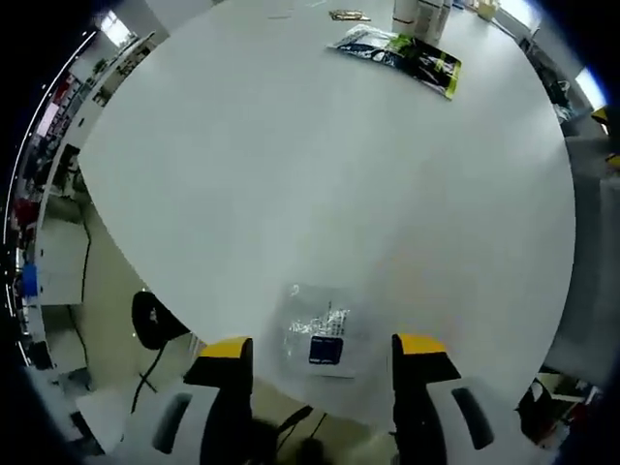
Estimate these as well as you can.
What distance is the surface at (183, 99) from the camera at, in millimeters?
~165 millimeters
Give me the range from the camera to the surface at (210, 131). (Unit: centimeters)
~15.2 centimeters
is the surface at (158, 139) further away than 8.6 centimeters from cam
Yes
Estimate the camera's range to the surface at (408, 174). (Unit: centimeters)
~13.4 centimeters
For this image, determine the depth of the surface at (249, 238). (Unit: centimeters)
~13.1 centimeters
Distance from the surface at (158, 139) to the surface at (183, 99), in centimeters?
~6.5 centimeters
